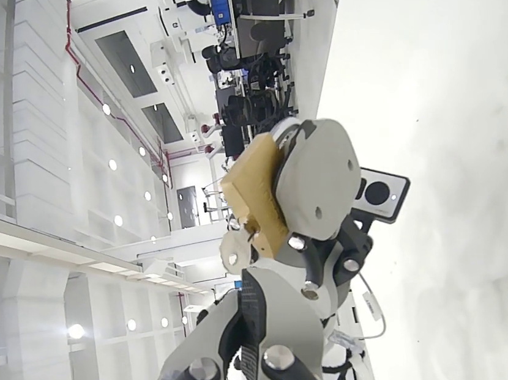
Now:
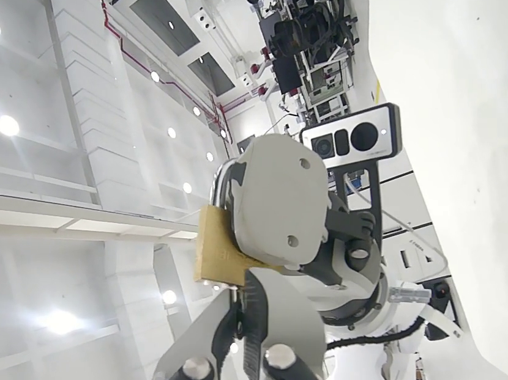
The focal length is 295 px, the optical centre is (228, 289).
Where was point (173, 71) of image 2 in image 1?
[126, 109]
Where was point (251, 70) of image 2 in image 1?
[201, 129]
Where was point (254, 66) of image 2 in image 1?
[205, 127]
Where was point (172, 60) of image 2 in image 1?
[127, 99]
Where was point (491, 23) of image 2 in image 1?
[428, 125]
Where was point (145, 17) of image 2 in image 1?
[108, 54]
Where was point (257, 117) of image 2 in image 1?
[199, 171]
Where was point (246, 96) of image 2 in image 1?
[192, 150]
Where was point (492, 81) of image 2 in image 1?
[420, 173]
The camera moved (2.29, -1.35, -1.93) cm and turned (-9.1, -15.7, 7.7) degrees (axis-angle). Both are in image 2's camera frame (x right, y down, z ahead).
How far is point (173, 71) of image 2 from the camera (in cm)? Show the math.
Same point in image 1: (126, 109)
Lens distortion: too large to triangulate
Depth: about 593.0 cm
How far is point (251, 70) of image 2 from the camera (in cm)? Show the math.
Same point in image 1: (201, 129)
Lens distortion: too large to triangulate
Depth: about 582.9 cm
